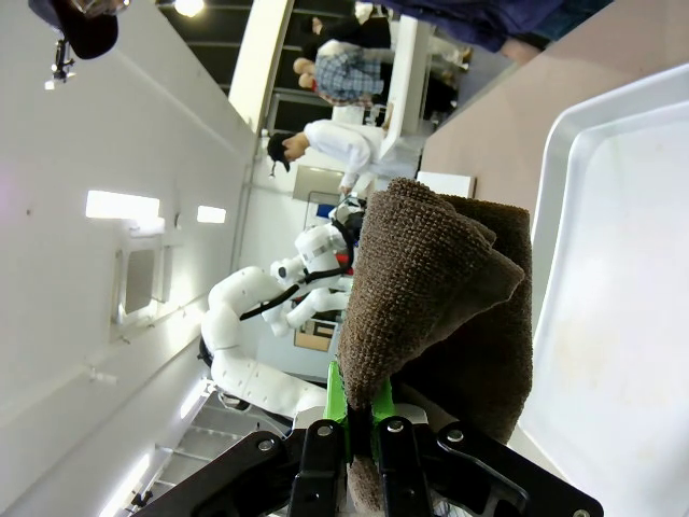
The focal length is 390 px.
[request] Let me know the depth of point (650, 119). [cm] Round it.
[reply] 24 centimeters
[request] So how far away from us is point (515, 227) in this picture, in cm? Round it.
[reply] 13 centimeters
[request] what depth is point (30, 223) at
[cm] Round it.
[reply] 159 centimeters
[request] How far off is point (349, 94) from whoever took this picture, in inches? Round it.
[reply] 151 inches
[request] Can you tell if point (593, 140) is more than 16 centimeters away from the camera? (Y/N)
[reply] Y
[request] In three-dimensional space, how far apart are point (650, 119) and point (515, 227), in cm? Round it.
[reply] 24 centimeters
